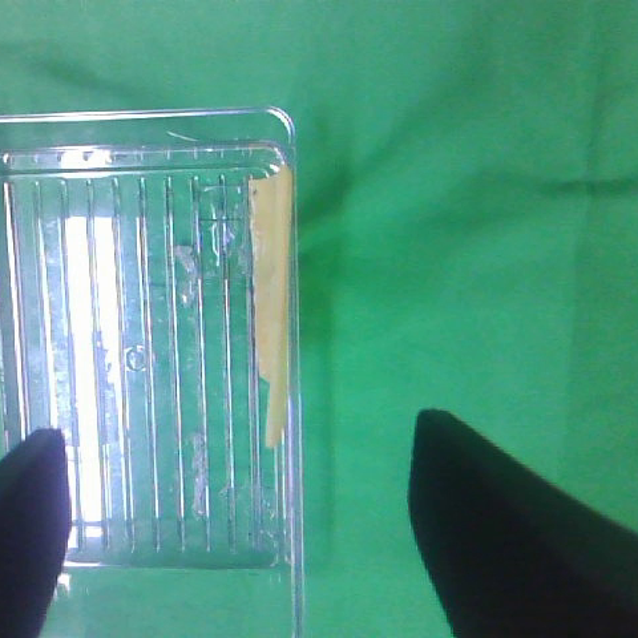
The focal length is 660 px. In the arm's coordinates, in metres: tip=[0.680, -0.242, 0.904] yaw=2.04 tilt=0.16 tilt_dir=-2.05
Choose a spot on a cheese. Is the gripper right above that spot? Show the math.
Cheese: at (270, 306)
Spot straight below the gripper: (253, 280)
Error right in the image ~ 0.007 m
Error up in the image ~ -0.009 m
Image right, in the arm's axes = (cos(yaw), sin(yaw)) = (cos(2.04), sin(2.04)) = (-0.452, 0.892)
Image up, in the arm's axes = (-sin(yaw), cos(yaw)) = (-0.892, -0.452)
Move = error right * image right + error up * image up = 0.007 * (-0.452, 0.892) + (-0.009) * (-0.892, -0.452) = (0.005, 0.010) m
Goal = tip + move = (0.680, -0.242) + (0.005, 0.010) = (0.685, -0.232) m
Distance to move = sqrt(0.005**2 + 0.010**2) = 0.011 m
Lined up (within 0.02 m)? 0.011 < 0.02, so yes
